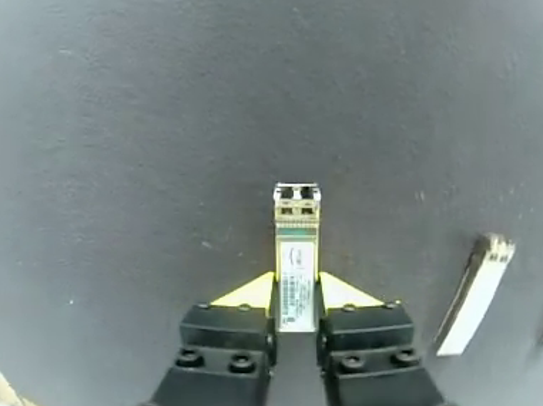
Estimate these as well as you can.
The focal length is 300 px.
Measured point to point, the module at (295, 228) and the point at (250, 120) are 1.6 inches apart.
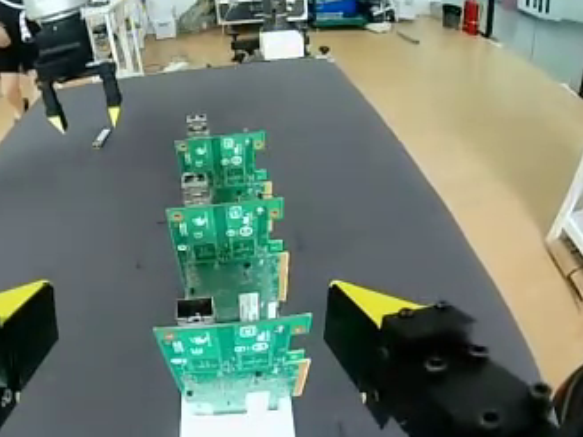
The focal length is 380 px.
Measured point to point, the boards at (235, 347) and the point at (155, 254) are 9.4 inches apart.
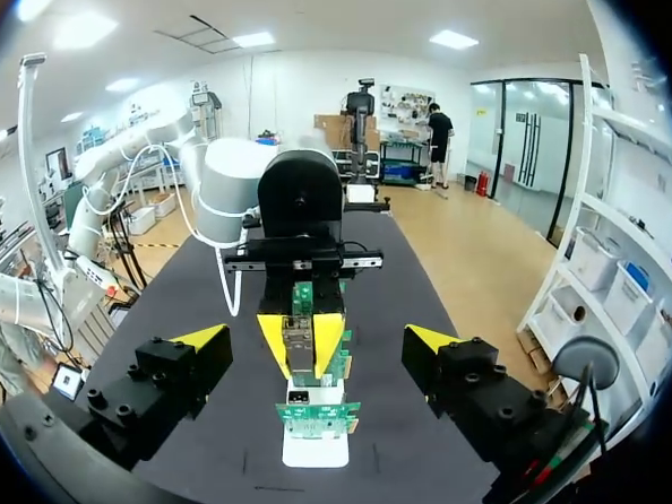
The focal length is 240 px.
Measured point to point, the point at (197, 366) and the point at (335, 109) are 163.0 inches apart.
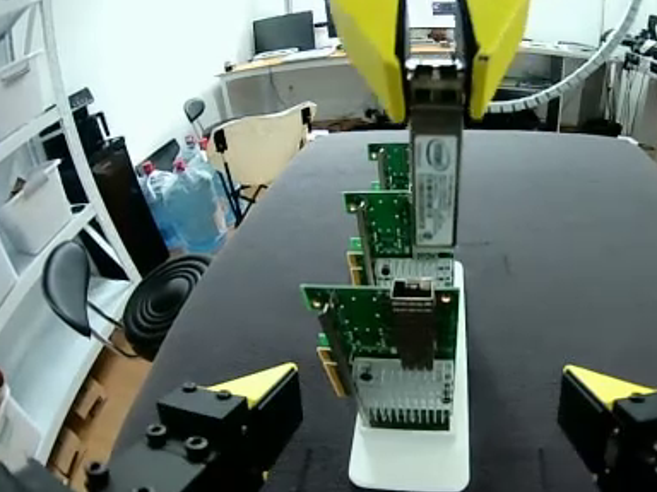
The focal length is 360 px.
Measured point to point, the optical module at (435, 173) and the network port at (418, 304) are 2.2 inches apart.
